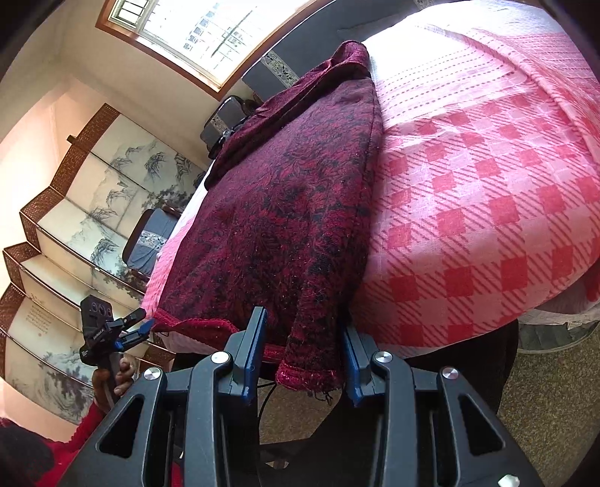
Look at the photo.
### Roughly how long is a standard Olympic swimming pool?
50 metres

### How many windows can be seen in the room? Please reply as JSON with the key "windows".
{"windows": 1}

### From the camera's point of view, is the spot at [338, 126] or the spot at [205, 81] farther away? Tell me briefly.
Farther: the spot at [205, 81]

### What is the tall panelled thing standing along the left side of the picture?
It is a folding screen with brown patterned borders and ink-style paintings on its panels.

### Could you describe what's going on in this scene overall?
A dark red and black floral garment or cloth is laid over the edge of a bed with a pink and white checked cover. The gripper's dark jaws are at its near edge, while a hand at the left holds another black device with blue tips. Behind the bed are a bright window and a painted folding screen.

